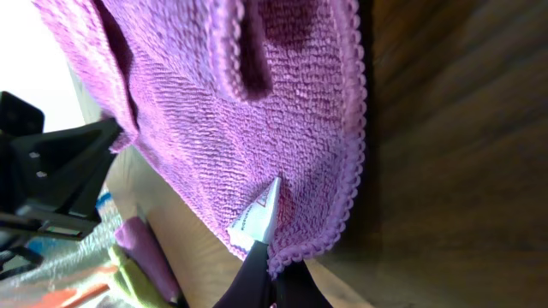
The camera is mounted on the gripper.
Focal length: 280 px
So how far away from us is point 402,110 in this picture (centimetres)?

About 5.2 cm.

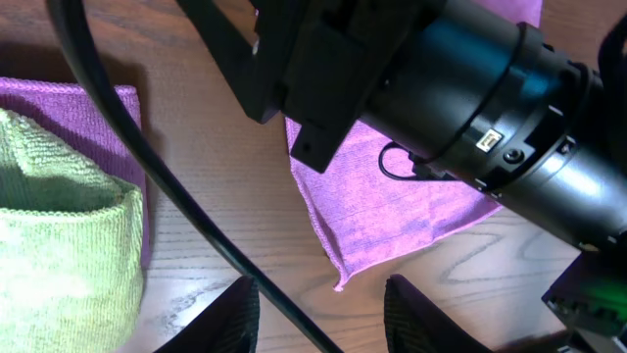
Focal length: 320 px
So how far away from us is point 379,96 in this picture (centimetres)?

About 10.7 cm.

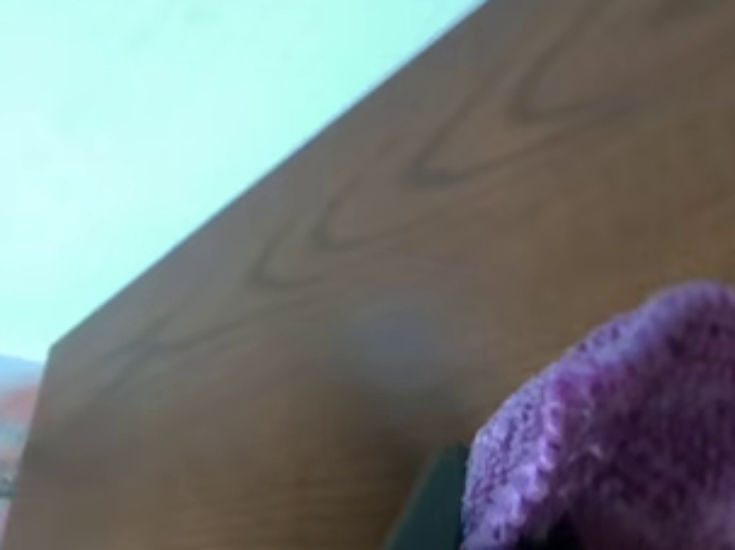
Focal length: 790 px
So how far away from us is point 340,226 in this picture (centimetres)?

About 57.0 cm.

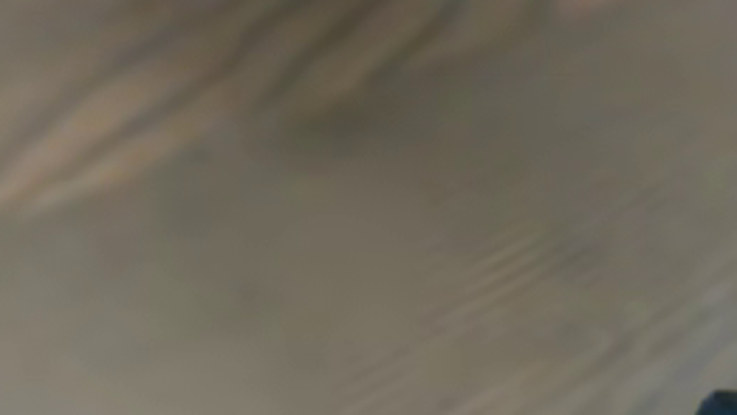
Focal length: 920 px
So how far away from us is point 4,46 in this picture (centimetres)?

About 33.4 cm.

